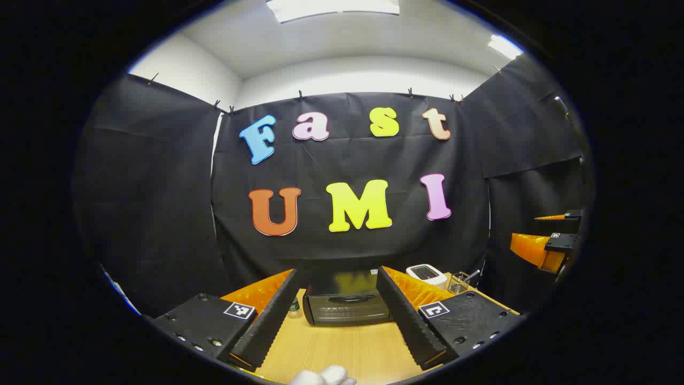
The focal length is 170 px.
**How much more distant than pixel (321, 171) is pixel (270, 80)? (in centimeters) Number only.**
16.7

**What's the camera's distance to pixel (447, 104)? (in centimeters) Number only.**
83.3

**which is nearer, pixel (271, 102) or pixel (225, 265)**
pixel (225, 265)

**How far from pixel (321, 171) is pixel (270, 80)? (in centimeters) Number only.**
116.2

**Along the viewing direction, how far away is pixel (462, 230)? (in centimeters) Number only.**
78.6

